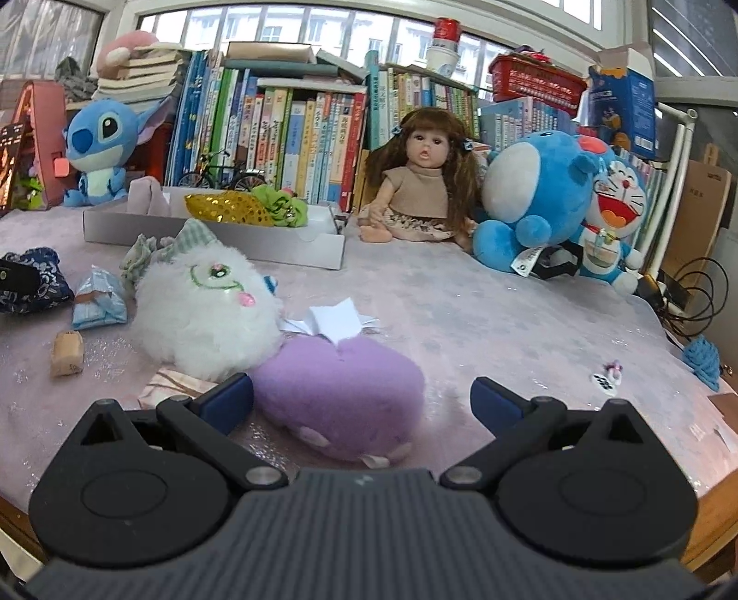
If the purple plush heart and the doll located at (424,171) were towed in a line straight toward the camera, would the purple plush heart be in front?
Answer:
yes
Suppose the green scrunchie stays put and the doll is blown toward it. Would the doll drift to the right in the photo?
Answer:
no
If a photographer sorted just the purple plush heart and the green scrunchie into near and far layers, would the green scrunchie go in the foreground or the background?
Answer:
the background
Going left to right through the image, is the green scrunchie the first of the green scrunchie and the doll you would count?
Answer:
yes
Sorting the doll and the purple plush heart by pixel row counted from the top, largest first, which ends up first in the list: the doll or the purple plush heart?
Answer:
the purple plush heart
